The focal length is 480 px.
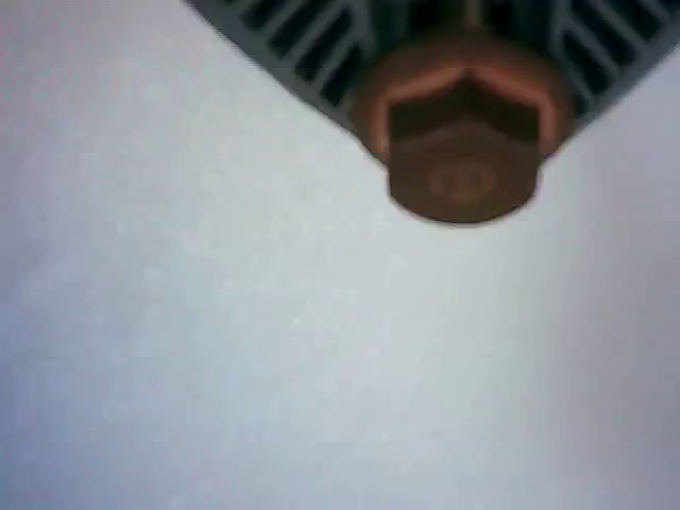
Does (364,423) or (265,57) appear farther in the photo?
(364,423)

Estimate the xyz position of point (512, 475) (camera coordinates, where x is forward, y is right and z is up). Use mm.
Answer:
(189, 72, -88)

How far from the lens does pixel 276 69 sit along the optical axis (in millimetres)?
70

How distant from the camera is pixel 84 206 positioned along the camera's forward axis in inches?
6.72

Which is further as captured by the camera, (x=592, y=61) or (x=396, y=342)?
(x=396, y=342)

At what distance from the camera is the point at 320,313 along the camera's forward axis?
17.7 centimetres

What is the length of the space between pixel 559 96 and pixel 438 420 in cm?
14.7

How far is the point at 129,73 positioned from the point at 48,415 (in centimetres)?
13.5

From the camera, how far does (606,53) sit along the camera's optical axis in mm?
67

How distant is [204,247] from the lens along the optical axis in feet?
0.567

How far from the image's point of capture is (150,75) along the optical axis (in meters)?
0.160

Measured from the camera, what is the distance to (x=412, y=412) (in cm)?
18.5

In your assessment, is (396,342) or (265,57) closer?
(265,57)

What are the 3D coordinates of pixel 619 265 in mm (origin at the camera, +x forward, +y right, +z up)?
(168, 101, -6)

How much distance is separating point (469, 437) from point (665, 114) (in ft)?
0.432

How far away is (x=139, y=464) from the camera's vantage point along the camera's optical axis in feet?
0.639

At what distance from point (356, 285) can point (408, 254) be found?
0.071ft
